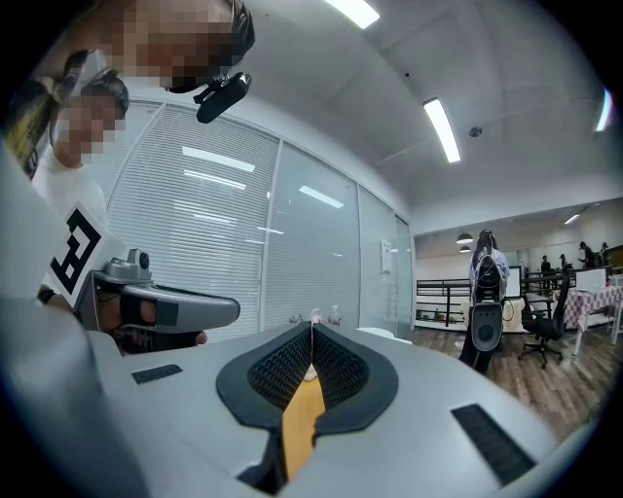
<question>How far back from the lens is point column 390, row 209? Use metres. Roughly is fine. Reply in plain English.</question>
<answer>Point column 390, row 209 sits about 2.3 metres away.</answer>
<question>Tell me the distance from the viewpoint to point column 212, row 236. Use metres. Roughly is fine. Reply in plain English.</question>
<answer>0.8 metres from the camera.</answer>
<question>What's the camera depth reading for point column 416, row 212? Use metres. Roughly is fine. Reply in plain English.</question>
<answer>It's about 2.9 metres away.</answer>
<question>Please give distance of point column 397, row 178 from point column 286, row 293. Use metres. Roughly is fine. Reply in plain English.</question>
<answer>It comes to 3.4 metres.</answer>
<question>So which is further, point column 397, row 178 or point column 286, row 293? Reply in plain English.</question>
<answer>Farther: point column 397, row 178</answer>
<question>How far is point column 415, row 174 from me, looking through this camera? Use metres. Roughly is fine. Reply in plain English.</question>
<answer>Its depth is about 2.8 metres.</answer>
